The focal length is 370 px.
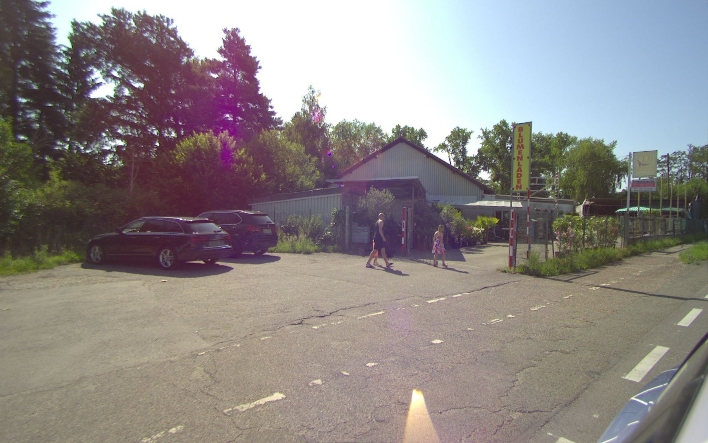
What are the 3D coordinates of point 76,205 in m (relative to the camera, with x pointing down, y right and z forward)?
(-0.40, -9.67, 12.97)

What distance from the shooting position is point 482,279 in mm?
9752

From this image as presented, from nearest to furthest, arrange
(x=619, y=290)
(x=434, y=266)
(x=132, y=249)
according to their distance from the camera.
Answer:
1. (x=619, y=290)
2. (x=132, y=249)
3. (x=434, y=266)

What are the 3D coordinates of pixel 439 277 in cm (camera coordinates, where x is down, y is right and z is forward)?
(156, 247, 997)

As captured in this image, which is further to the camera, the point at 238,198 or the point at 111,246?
the point at 238,198

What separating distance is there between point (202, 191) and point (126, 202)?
146 inches

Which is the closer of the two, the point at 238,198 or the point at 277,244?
the point at 277,244

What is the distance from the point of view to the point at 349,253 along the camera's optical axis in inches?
621

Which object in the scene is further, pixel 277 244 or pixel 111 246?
pixel 277 244

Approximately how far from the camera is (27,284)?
8.13m

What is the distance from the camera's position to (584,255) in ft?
42.4

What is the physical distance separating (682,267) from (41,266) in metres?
20.1

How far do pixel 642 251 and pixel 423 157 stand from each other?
1794 cm

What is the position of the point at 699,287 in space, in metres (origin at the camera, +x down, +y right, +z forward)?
(1.54, 8.04, 8.41)

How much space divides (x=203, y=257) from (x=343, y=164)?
31.6m

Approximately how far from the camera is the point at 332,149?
42.5m

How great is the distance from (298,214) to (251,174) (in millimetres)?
3355

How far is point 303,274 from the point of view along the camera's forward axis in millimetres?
10220

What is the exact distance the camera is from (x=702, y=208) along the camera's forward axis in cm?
3593

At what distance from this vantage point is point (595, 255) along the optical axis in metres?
13.8

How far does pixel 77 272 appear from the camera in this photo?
10.0 m

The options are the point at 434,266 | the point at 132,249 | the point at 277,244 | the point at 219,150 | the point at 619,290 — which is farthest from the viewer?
the point at 219,150

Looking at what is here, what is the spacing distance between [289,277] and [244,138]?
2195cm
